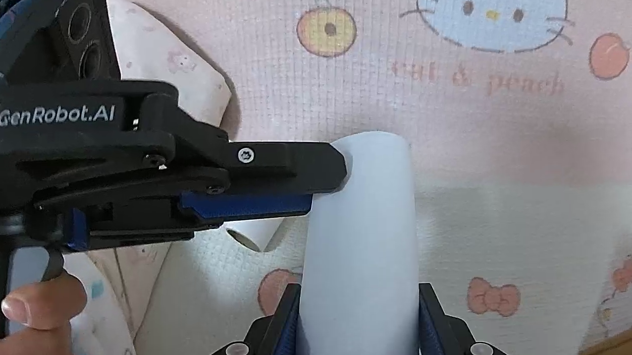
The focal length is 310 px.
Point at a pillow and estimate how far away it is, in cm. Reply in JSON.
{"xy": [162, 61], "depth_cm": 28.2}
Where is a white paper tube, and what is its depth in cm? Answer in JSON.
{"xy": [359, 253], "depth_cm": 11.1}
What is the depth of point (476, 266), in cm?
32.9
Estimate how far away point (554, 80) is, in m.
0.29
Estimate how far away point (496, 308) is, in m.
0.30
